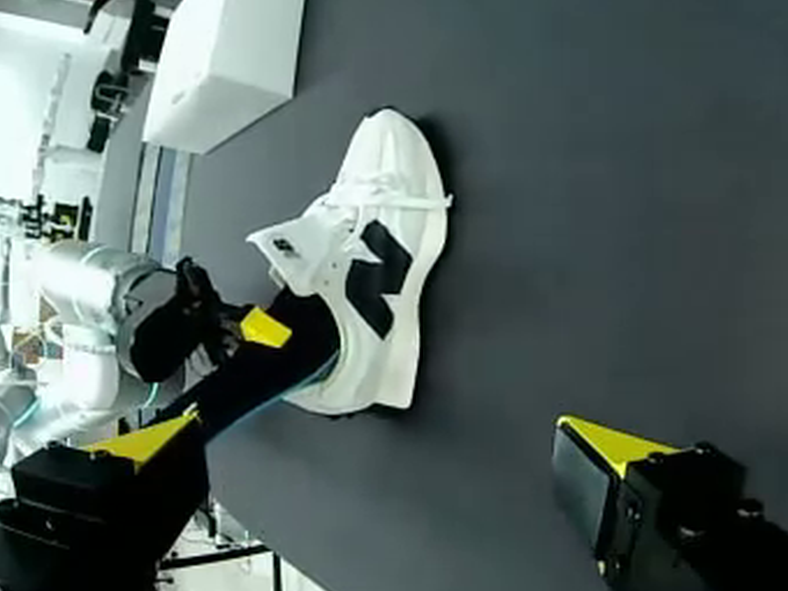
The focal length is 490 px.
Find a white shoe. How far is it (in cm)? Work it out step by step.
Position in the image: (365, 246)
Opposite edges: (286, 285), (444, 246)
Apparent span = √((444 - 286)² + (285 - 246)²) = 163 px
True span ≈ 14.3 cm
Distance from the camera = focal length × true span / apparent span = 490 × 14.3 / 163 = 43.0 cm
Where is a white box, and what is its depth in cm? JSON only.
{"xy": [225, 70], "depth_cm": 62.1}
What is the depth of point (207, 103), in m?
0.705
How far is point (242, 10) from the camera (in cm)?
63.7
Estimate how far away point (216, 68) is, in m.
0.612
